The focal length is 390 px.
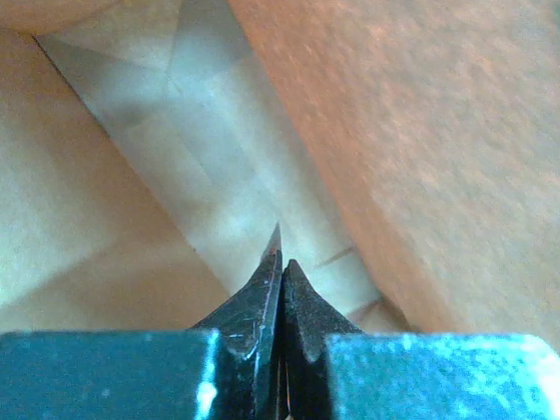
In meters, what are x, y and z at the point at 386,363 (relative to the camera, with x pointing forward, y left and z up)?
(0.032, -0.009, -0.013)

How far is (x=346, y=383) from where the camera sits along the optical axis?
3.1 centimetres

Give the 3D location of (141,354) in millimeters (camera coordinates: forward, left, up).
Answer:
(33, 12, -12)

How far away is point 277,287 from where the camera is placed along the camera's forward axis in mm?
113

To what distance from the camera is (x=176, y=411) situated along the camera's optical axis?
1.19 inches

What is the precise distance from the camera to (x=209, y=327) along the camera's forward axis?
0.273 feet

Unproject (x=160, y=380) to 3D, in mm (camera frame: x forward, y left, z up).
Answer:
(31, 10, -14)

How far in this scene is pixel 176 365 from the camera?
0.106ft

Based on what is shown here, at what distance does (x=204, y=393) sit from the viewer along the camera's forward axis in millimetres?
32

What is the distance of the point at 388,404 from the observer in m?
0.030

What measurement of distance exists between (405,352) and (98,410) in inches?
0.98

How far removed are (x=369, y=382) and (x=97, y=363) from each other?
0.074 ft

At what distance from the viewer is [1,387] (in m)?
0.031

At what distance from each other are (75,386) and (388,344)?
2.6 centimetres

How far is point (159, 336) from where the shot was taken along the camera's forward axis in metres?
0.034
